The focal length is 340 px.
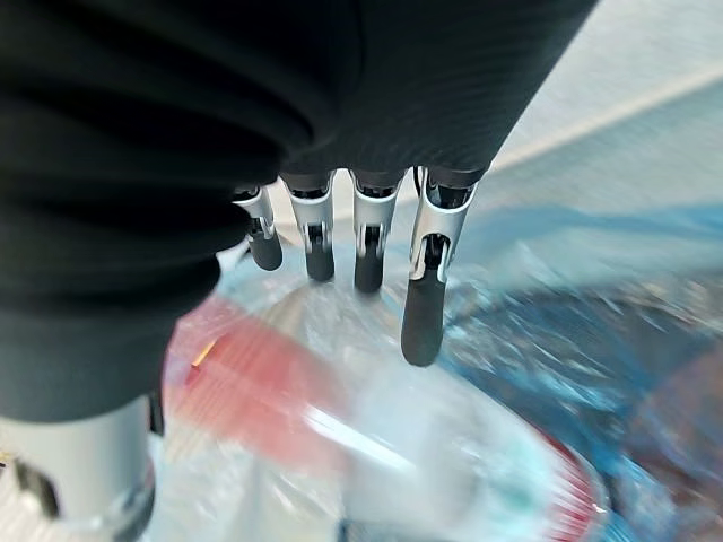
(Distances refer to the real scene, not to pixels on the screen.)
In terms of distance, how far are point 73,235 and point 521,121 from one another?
0.17m

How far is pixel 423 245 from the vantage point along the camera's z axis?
4.78 inches

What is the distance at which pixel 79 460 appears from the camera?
7.1 cm

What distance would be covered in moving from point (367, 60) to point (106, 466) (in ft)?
0.35

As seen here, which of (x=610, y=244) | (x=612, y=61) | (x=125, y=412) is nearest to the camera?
(x=125, y=412)

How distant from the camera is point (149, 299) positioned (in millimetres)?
55

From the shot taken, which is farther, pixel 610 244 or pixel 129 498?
pixel 610 244

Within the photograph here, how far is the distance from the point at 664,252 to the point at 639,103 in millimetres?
72

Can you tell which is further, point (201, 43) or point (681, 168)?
point (681, 168)

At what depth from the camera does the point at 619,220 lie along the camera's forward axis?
0.529ft

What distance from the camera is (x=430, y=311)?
13.2cm

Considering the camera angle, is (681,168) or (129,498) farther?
(681,168)

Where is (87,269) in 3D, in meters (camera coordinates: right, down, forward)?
(-0.037, -0.002, 0.048)

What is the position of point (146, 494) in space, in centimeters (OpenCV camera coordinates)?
(-4.7, 4.8, 7.8)

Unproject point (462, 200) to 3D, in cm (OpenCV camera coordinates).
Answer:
(3.4, -2.5, 10.3)

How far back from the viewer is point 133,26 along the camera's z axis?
0.120 feet

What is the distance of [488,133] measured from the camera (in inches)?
2.56

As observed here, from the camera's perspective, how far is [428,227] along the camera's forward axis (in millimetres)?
115

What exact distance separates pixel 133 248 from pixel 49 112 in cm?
1.8

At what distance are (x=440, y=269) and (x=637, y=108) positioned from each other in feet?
0.33

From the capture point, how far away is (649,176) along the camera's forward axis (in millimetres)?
144

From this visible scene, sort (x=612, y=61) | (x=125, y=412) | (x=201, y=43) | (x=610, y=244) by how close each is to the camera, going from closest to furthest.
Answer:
(x=201, y=43) < (x=125, y=412) < (x=612, y=61) < (x=610, y=244)
